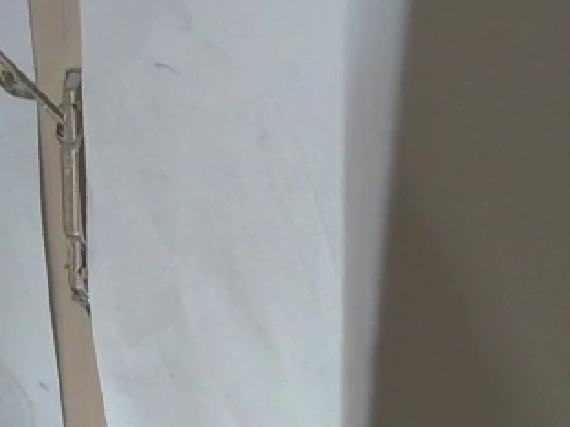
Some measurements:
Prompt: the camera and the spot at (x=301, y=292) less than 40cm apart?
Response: Yes.

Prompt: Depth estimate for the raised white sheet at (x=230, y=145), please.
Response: Approximately 21cm.

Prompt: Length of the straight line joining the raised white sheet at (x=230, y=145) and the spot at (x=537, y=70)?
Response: Approximately 9cm.

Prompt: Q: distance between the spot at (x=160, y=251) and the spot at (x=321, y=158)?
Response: Approximately 8cm.

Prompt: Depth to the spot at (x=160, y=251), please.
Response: Approximately 24cm.

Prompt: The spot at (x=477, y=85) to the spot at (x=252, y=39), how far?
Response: Approximately 7cm.

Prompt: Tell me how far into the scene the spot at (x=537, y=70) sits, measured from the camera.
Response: Approximately 14cm.

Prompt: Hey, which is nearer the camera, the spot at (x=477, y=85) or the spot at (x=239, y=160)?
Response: The spot at (x=477, y=85).

